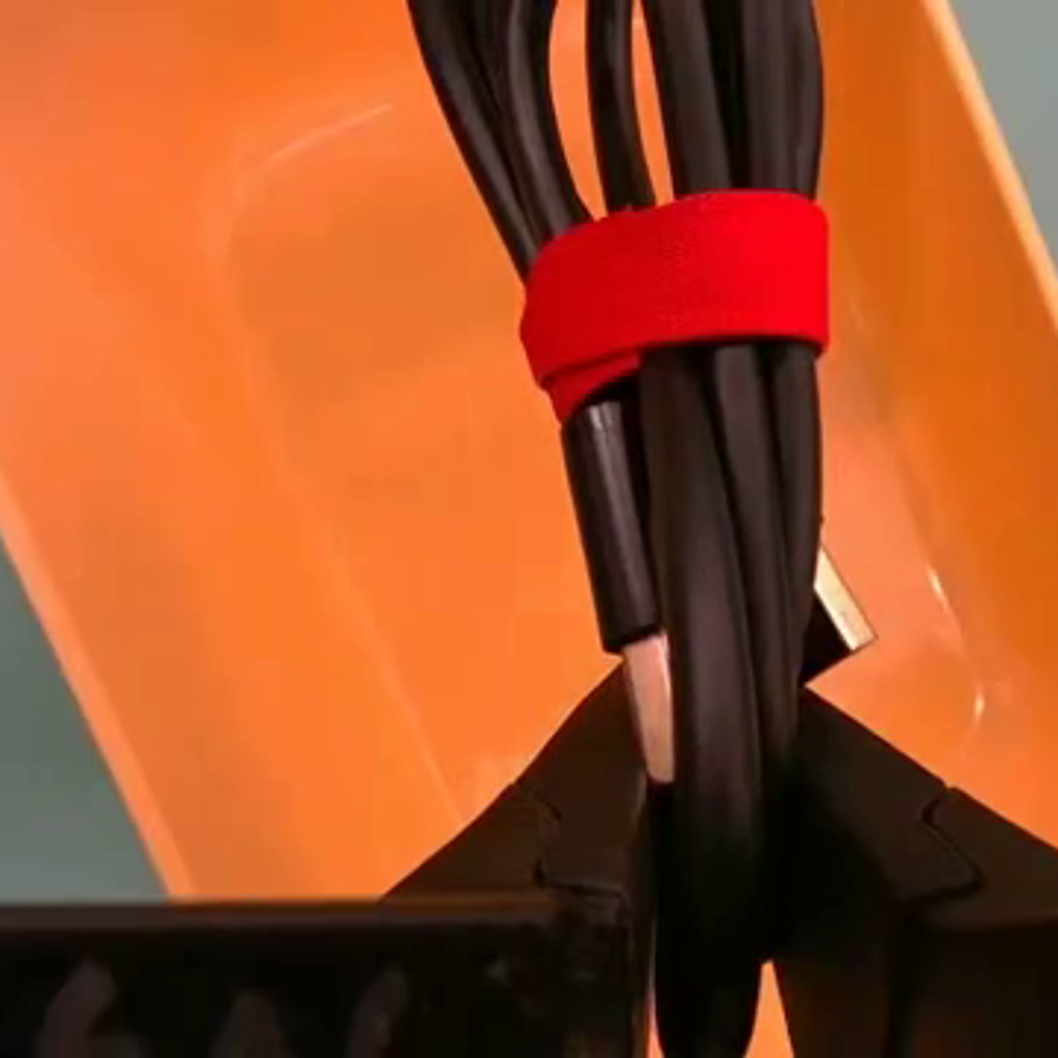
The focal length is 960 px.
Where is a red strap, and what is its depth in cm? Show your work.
Location: (674, 280)
Endpoints: (522, 332), (826, 252)
Span in pixels = √((826 − 522)² + (332 − 252)²) = 314 px
Physical span ≈ 2.8 cm
Distance = focal length × physical span / span in pixels = 960 × 2.8 / 314 = 8.6 cm
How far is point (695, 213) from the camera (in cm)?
7.9
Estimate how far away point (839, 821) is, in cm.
7.3
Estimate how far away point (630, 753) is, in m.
0.081
